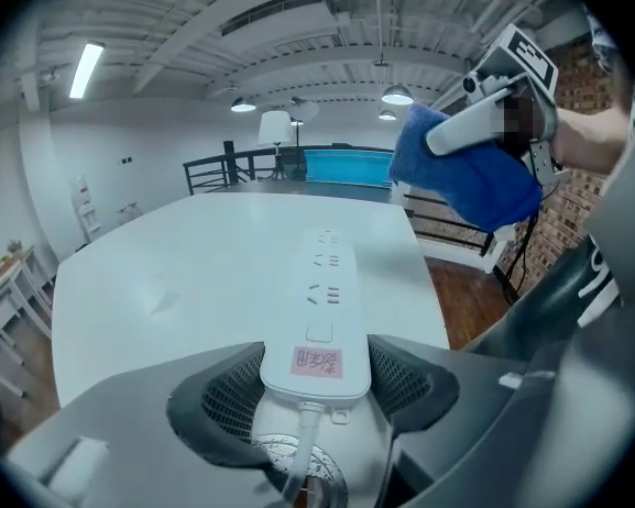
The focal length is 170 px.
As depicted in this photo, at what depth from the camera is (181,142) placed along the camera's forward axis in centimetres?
250.7

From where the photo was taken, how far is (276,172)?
33.74 inches

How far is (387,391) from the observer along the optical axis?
6.2 cm

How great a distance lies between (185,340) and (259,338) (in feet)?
0.204

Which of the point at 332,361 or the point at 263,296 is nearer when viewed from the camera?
the point at 332,361

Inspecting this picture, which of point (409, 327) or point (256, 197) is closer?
point (409, 327)

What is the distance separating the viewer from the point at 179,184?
9.231 ft

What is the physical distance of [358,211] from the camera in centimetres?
36.1

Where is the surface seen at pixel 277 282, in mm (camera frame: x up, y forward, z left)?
(-28, 163, 40)

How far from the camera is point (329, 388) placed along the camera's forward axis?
62 millimetres

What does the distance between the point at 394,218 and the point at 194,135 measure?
4.540 m

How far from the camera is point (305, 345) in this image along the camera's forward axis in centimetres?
8.4

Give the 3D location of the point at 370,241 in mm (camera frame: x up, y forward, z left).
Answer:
(19, 239, -78)

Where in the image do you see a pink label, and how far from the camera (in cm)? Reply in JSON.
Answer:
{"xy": [316, 360], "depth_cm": 7.6}

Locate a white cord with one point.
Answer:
(303,445)

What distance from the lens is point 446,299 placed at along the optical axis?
1.064m

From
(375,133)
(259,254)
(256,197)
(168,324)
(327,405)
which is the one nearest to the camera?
(327,405)

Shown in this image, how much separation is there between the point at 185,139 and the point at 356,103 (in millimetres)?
4361
